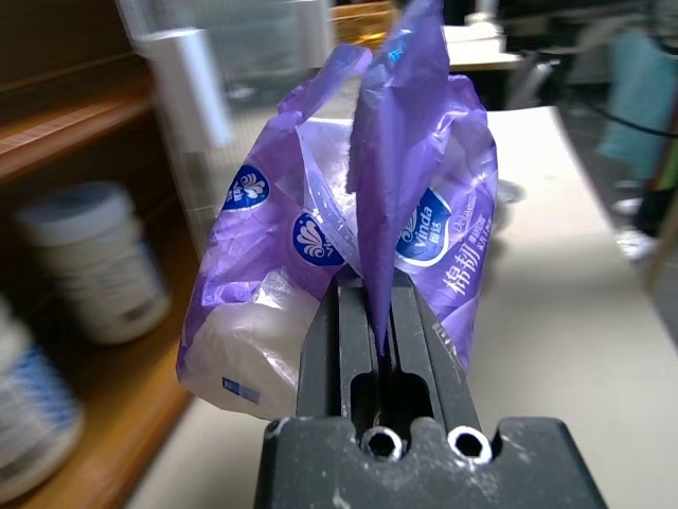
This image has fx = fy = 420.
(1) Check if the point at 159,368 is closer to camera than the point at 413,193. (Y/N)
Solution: N
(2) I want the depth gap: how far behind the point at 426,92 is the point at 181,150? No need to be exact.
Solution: It's 0.15 m deeper.
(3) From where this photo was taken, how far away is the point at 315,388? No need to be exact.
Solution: About 0.07 m from the camera.
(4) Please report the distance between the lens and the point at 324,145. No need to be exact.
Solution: I'd say 0.13 m.
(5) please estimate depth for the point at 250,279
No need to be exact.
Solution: Roughly 0.12 m.
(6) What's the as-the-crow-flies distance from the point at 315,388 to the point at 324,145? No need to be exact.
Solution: My estimate is 0.08 m.
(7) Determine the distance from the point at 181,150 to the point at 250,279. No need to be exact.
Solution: ~0.16 m
